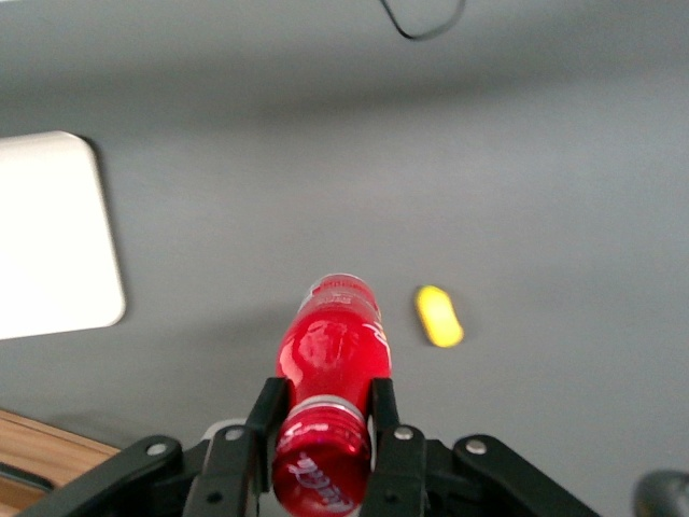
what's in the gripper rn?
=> a red bottle
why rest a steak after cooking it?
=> Resting lets the juices redistribute so less runs out when you cut it.
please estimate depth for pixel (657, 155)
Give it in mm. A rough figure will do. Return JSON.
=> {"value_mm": 556}
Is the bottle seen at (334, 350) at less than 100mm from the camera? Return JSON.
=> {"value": false}
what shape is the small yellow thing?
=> a short rounded oblong
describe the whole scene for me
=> A black two-finger gripper is at the bottom of the view, closed around a red bottle over a plain grey surface. A small yellow object lies to the right, and a flat white object with rounded corners is at the left edge. There's also some wood at the lower left and a dark cable at the top.
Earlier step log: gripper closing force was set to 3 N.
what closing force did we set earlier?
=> The closing force was set to 3 N.
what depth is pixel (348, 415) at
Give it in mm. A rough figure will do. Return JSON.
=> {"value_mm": 113}
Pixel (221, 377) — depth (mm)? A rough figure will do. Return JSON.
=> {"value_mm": 598}
